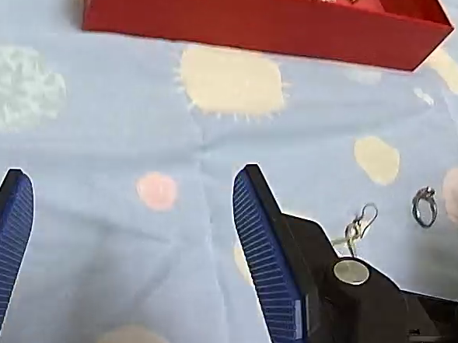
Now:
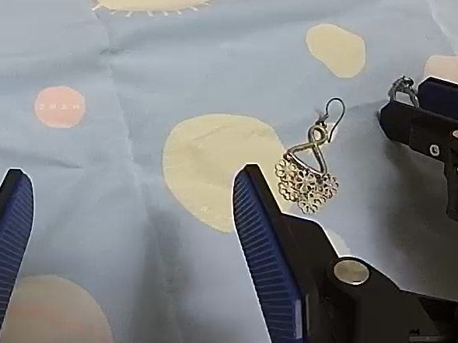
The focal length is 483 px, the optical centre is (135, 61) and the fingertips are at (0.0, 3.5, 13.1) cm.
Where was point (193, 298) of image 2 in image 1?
out of view
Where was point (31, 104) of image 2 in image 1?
[134, 186]
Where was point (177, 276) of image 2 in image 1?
[238, 335]
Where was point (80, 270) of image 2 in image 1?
[162, 324]
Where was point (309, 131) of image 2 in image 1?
[346, 228]
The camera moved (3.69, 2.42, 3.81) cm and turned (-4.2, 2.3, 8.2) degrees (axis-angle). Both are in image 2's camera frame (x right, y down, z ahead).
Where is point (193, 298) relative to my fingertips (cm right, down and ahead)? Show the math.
Same point in image 1: out of view, so can't triangulate
Depth ≈ 14.6 cm
Right of the camera ≈ 1.9 cm
Down from the camera ≈ 7.8 cm
Offset = (right, down, depth) - fingertips = (1.9, 7.8, 14.6) - (0.0, 3.5, 13.1) = (1.9, 4.3, 1.5) cm
Between the fingers? no
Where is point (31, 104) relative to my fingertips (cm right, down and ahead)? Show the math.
Same point in image 1: (134, 186)
Lens distortion: small
Without the rotation = (134, 186) rotated by (4.2, -2.3, -8.2) degrees = (130, 149)
Disparity in x = 130 - 31 = 99 px
Pixels from centre = 130 - 135 = -5 px
Depth = (focal length * move right - pixels from centre * move ahead) / disparity = (483 * 3.69 - (-5) * 3.81) / 99 = (1782.27 - (-19.05)) / 99 = 1801.32 / 99 = 18.2 cm
Right of the camera = (x - centre x) * depth / focal length = (31 - 135) * 18.2 / 483 = -3.9 cm
Down from the camera = (y - centre y) * depth / focal length = (104 - 61) * 18.2 / 483 = 1.6 cm
Offset = (right, down, depth) - fingertips = (-3.9, 1.6, 18.2) - (0.0, 3.5, 13.1) = (-3.9, -1.9, 5.1) cm
Between the fingers? no
